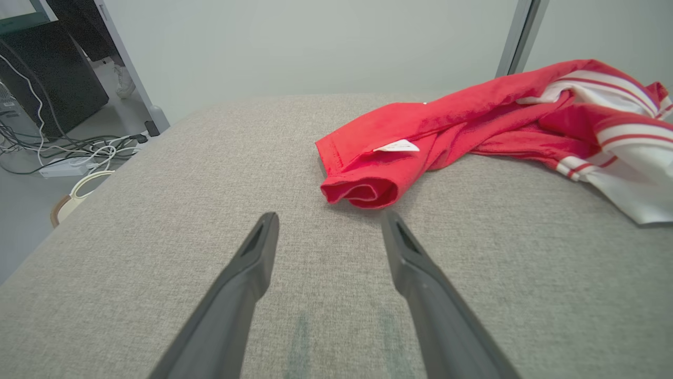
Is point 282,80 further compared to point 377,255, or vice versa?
point 282,80

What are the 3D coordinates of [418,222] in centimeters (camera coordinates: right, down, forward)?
(5.9, 2.7, 18.7)

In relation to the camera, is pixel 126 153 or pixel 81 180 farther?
pixel 126 153

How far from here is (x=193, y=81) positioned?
0.69 meters

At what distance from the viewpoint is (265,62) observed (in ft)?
2.11

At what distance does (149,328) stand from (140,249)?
69 mm

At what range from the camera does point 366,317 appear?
0.15 meters

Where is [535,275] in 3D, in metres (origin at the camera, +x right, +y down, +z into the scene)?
(0.120, 0.054, 0.153)

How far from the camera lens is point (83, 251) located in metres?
0.20

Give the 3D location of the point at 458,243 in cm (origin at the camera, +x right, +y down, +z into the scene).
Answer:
(8.1, 3.9, 17.2)

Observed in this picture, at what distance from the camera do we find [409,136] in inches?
8.33

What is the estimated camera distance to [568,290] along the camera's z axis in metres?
0.14

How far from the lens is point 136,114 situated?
4.323 ft

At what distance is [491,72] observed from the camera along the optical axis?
2.030 feet

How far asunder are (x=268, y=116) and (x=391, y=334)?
29.9cm

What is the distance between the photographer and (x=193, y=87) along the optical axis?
2.296 feet

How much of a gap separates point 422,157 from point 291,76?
0.56 meters

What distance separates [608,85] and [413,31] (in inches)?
16.59

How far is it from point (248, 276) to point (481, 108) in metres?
0.24

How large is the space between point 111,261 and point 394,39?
0.64 meters

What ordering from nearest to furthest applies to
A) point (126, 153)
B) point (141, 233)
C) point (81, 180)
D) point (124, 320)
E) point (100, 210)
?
point (124, 320) < point (141, 233) < point (100, 210) < point (81, 180) < point (126, 153)

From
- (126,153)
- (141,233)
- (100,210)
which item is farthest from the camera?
(126,153)

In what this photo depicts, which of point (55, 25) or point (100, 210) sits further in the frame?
point (55, 25)
